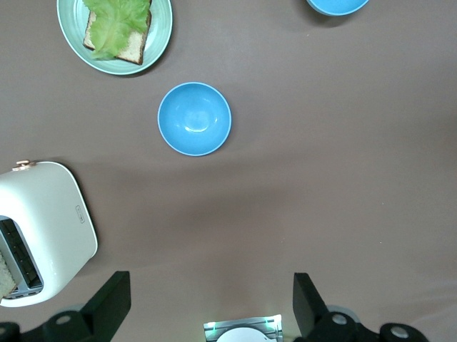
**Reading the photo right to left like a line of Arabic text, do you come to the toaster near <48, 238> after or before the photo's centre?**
after

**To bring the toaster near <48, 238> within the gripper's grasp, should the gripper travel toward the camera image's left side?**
yes

